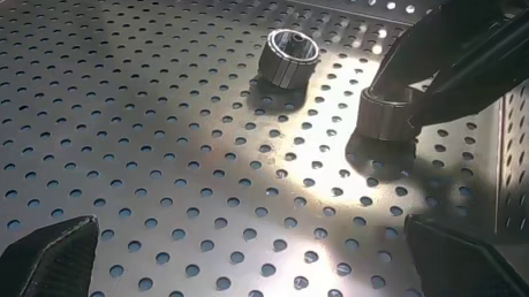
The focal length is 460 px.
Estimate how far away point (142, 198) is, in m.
0.220
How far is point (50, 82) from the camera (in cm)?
28.6
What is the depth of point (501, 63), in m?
0.188
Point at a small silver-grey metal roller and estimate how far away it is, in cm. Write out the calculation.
Location: (289, 56)
Edge pixels: (279, 87), (298, 33)
Span in pixels = sqrt((298 - 279)^2 + (87 - 33)^2) = 57 px
Physical span: about 3.6 cm
Depth = focal length * physical span / span in pixels = 460 * 3.6 / 57 = 29.1 cm
